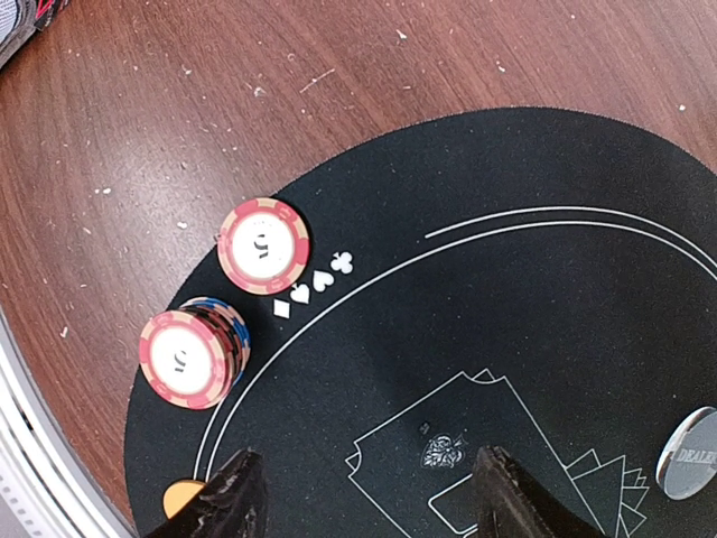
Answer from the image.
**Looking at this photo, what's the depth of the point at (433, 370)?
A: 15.6 cm B: 8.5 cm**
A

**Estimate the distance between the camera and the point at (326, 323).
A: 15.7 cm B: 34.2 cm C: 7.2 cm**
A

**Judge whether the point at (154, 209) lies more than 30 cm away from the camera.
A: Yes B: No**
B

**What's the z-distance of the point at (267, 197) from the camera?
A: 24.0 cm B: 15.7 cm C: 10.2 cm D: 36.7 cm**
B

